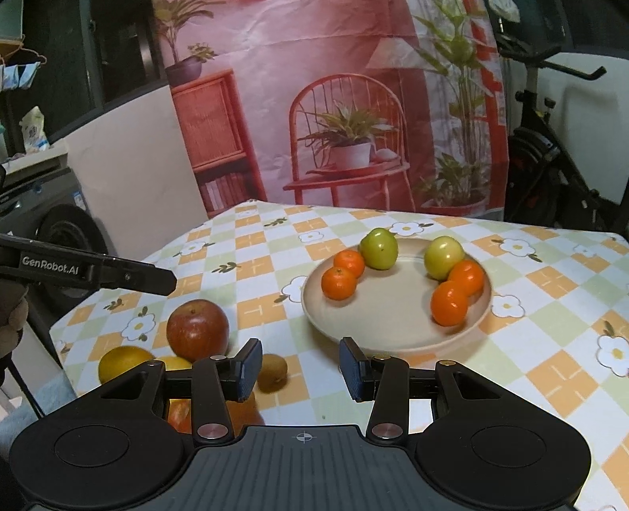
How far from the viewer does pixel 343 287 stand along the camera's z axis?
0.305 metres

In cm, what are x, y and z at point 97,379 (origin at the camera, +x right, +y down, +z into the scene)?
(-25.4, 14.1, 25.5)

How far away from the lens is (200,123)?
0.829 metres

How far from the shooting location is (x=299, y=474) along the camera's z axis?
0.137 ft

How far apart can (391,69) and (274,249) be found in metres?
0.805

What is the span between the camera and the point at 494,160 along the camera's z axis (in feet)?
3.410

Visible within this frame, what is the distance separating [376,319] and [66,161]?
1.508m

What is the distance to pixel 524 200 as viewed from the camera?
3.555 ft

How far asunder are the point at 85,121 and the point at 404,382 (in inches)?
63.92

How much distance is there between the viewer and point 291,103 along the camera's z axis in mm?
858

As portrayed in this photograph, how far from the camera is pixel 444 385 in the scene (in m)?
0.072

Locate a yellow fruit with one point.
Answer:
(124, 365)

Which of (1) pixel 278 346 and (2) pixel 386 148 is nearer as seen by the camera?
(1) pixel 278 346

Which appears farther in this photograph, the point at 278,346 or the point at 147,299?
the point at 147,299

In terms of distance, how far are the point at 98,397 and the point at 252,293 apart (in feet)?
1.034

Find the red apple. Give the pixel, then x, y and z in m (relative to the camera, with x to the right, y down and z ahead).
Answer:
[197,329], at (-0.101, 0.064, 0.239)

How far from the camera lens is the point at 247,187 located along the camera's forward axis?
3.123 feet

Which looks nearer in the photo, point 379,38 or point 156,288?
point 156,288

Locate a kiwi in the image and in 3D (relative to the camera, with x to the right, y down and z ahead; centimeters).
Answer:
(273, 371), at (-3.3, 9.2, 22.3)

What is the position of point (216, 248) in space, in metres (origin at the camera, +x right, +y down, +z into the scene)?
(-0.178, -0.014, 0.521)

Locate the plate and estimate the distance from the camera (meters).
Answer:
(394, 315), 0.279 meters
